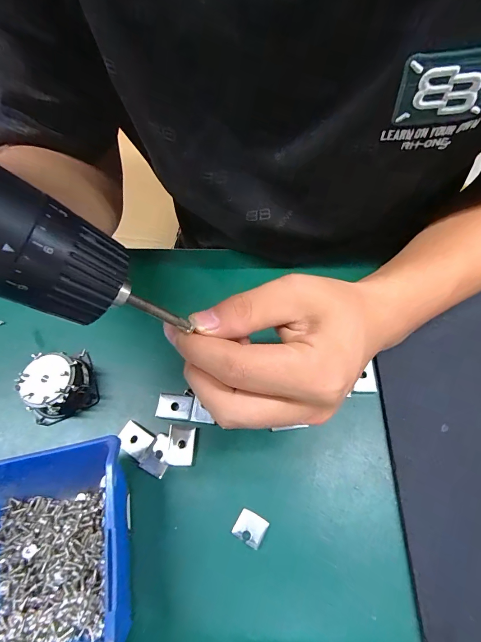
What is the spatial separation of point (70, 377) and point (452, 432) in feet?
0.95

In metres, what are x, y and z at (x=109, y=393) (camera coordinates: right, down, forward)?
(-0.110, 0.061, 0.274)

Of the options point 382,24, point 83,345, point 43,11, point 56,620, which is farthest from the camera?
point 83,345

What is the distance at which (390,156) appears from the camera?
0.20m

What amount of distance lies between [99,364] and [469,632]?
31.0 centimetres

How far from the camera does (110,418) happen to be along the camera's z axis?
26.5cm

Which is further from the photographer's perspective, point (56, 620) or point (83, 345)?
point (83, 345)

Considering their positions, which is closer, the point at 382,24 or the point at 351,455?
the point at 382,24

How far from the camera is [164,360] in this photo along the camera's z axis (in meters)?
0.28

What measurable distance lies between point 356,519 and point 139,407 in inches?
7.09

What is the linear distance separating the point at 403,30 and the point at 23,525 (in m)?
0.36

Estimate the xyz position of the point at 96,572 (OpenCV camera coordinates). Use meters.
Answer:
(-0.093, 0.161, 0.209)

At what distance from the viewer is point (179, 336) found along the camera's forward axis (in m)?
0.15

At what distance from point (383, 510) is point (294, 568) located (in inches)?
2.79

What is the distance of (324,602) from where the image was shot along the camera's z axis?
20.1cm

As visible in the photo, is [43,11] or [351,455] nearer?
[43,11]

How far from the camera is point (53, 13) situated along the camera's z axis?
17.9cm

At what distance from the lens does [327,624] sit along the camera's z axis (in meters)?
0.20

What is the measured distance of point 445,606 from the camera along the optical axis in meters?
0.20

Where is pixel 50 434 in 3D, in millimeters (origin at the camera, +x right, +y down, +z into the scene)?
(-153, 91, 262)

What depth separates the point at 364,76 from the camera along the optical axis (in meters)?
0.16

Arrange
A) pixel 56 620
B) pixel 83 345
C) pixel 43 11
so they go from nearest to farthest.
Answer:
1. pixel 43 11
2. pixel 56 620
3. pixel 83 345

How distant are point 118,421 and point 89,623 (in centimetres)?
12.2
